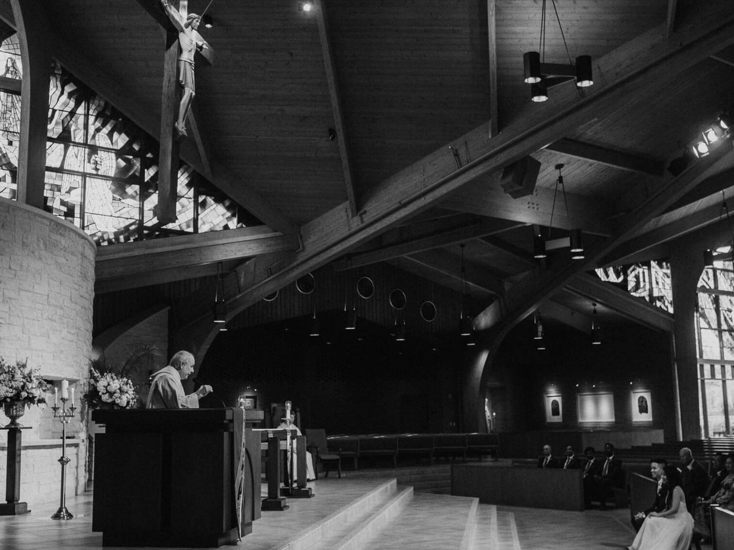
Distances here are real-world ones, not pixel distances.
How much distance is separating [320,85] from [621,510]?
7652mm

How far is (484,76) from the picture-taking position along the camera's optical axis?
1021cm

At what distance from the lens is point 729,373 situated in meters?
23.2

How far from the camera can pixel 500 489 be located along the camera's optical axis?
13027 mm

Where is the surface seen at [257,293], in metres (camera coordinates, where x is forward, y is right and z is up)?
(14.25, -1.94, -0.32)

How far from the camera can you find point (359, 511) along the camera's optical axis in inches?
315

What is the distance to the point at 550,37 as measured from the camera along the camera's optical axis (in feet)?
31.6

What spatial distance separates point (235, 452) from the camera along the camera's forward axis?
16.6 ft

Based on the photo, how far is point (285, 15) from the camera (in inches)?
394

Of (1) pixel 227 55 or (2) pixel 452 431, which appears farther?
(2) pixel 452 431

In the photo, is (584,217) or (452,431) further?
(452,431)

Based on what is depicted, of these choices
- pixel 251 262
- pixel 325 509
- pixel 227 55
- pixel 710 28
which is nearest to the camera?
pixel 325 509

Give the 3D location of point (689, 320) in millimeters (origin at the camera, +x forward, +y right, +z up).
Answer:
(21685, 8573, -1215)

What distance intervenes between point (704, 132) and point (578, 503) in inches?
231

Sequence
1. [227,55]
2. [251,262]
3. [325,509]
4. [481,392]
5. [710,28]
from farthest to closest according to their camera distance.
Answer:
[481,392] > [251,262] > [227,55] > [710,28] > [325,509]

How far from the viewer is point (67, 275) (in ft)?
29.7

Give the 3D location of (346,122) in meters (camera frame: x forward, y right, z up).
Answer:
(11.04, -0.28, 2.08)

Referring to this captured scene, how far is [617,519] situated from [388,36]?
705cm

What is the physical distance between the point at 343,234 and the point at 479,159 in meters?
2.74

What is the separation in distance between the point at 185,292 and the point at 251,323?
6.32 ft

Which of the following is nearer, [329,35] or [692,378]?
[329,35]

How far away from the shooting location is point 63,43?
37.0ft

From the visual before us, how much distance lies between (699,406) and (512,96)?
14371 millimetres
